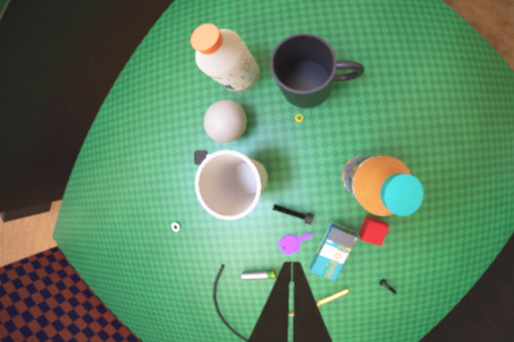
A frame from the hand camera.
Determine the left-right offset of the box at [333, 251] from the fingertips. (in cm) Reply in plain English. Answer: To be in line with the box at [333, 251], the fingertips should slide 5.2cm to the right.
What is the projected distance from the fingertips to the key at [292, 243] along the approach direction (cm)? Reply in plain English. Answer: For the fingertips to be even with the key at [292, 243], the arm must advance 17.2cm.
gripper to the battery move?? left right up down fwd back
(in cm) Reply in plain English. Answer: Relative to the gripper's fingertips, the battery is positioned 4.9cm to the left, 12.8cm down and 15.7cm forward.
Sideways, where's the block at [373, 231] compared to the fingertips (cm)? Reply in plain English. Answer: The lateral move that lines the hand up with the block at [373, 231] is 10.4cm to the right.
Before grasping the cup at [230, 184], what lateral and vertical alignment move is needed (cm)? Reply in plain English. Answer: To point right at the cup at [230, 184], I need to shift 8.6cm to the left and 0.2cm up.
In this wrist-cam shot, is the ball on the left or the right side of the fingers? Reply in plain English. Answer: To line up with the ball, the gripper must shift left.
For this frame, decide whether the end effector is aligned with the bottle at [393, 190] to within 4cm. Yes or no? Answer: No
